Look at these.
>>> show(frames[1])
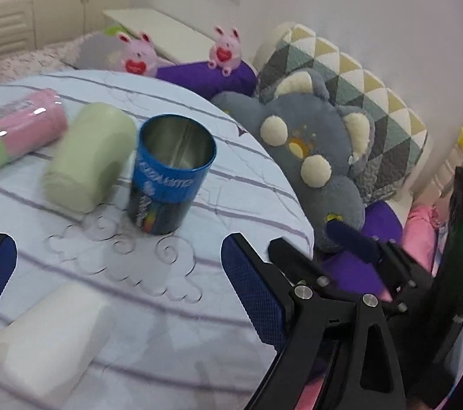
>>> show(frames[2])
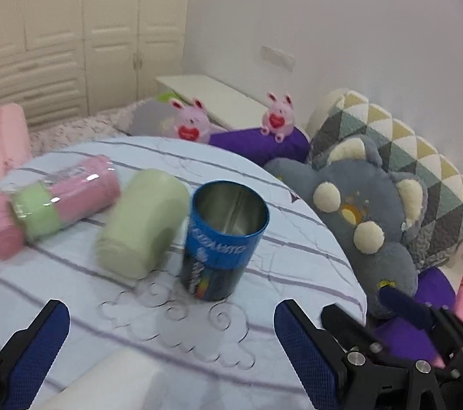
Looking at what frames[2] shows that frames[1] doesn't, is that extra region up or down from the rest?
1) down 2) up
2
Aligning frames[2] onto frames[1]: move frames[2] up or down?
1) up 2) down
1
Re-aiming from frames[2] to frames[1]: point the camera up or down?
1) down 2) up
1
